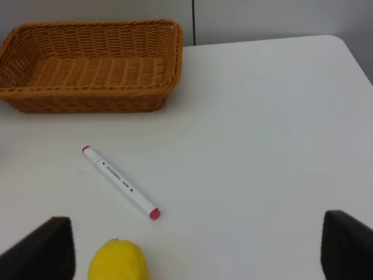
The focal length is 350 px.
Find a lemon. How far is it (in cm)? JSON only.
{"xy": [117, 263], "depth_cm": 33.4}
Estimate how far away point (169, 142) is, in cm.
49.7
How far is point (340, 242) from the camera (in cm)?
10.6
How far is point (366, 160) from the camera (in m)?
0.459
